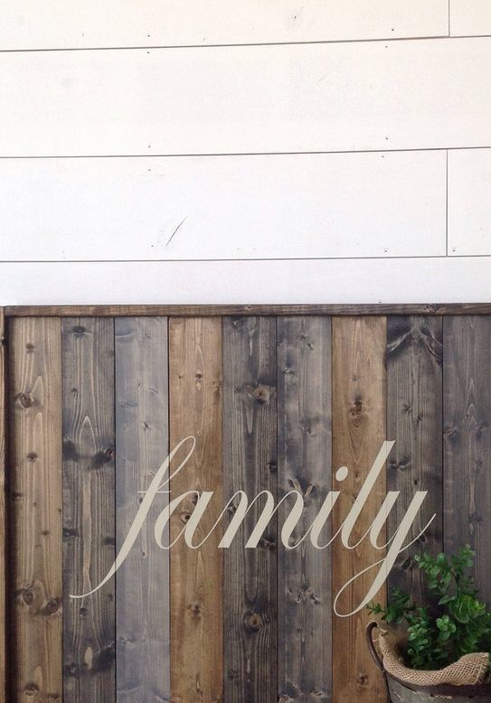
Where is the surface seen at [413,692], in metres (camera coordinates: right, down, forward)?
(0.27, 0.55, 1.26)

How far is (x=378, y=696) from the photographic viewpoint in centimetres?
146

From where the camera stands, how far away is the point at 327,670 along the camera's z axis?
1471 mm

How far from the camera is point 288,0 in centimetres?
150

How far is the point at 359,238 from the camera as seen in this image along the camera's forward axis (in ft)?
4.98

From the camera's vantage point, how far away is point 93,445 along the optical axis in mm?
1525

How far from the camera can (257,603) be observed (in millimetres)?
1484

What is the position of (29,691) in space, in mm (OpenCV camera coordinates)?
(-425, 669, 1545)

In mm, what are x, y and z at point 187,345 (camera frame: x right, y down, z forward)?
(-110, -11, 1494)

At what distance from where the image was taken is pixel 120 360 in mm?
1509

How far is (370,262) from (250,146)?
0.33 meters

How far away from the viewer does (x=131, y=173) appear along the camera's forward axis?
1556mm

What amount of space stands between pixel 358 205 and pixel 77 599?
37.2 inches

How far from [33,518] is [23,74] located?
884 mm

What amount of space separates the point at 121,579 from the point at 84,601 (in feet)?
0.28

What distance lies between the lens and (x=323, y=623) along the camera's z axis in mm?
1471

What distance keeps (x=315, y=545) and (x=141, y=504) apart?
34 cm

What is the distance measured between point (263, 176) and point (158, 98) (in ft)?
0.85
